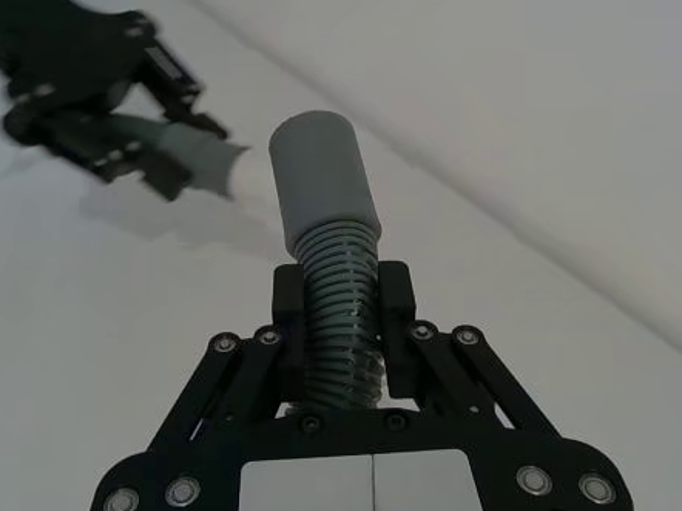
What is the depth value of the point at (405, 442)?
Somewhere near 116 millimetres.
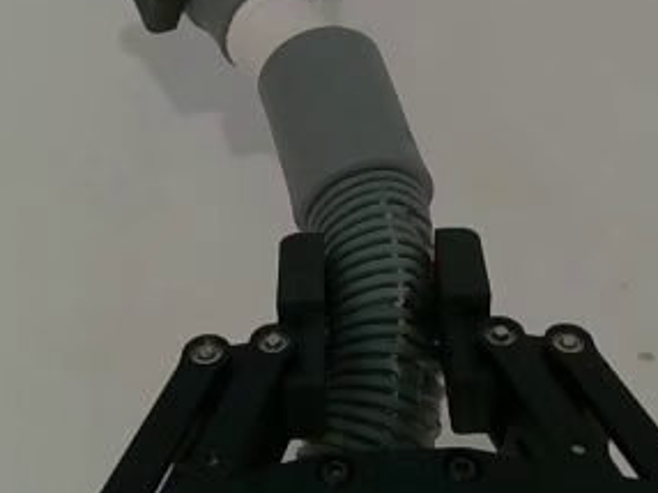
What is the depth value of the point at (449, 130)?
Somewhere near 417 millimetres.
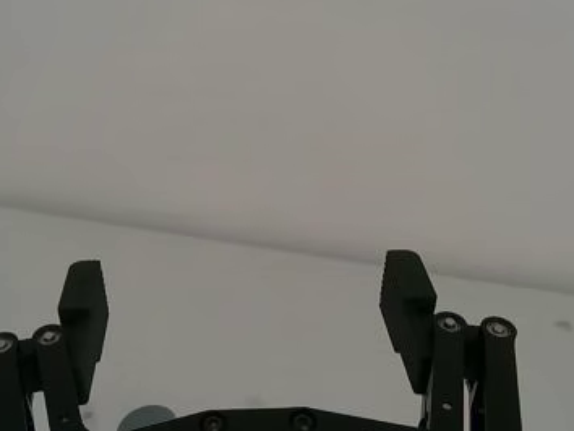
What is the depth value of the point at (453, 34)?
Somewhere near 356 millimetres.
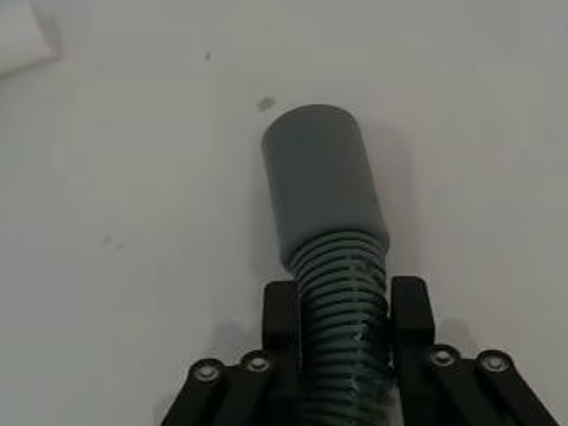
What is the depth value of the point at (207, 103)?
Somewhere near 216 millimetres.
